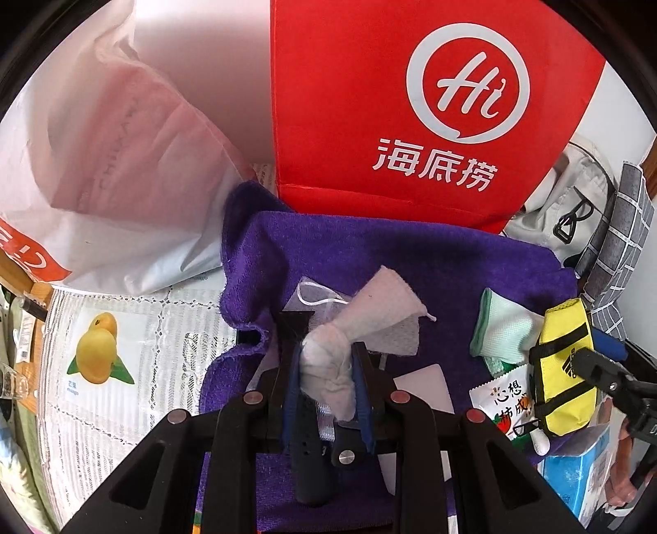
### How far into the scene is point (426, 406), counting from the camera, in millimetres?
approx. 72 mm

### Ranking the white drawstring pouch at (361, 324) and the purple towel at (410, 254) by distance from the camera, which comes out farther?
the purple towel

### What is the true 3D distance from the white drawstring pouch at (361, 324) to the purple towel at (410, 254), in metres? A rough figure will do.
approx. 0.11 m

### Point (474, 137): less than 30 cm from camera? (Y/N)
Y

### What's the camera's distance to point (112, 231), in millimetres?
approx. 91 mm

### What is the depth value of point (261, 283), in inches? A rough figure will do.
approx. 6 in

